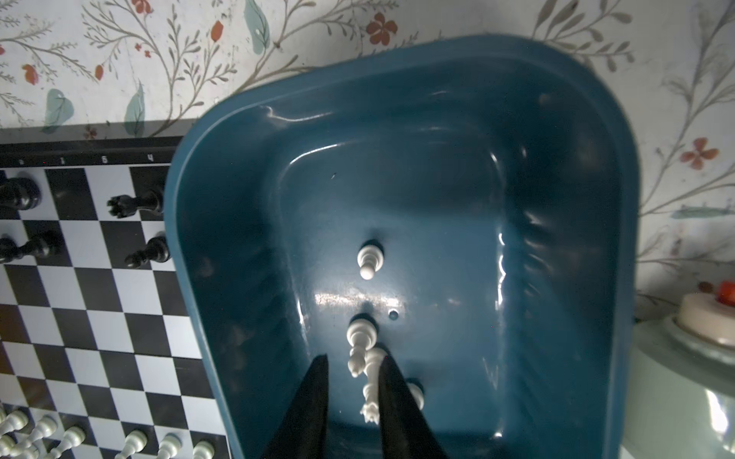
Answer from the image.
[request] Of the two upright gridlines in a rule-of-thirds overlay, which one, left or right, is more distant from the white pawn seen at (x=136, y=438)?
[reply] right
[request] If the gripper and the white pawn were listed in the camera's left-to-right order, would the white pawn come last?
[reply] no
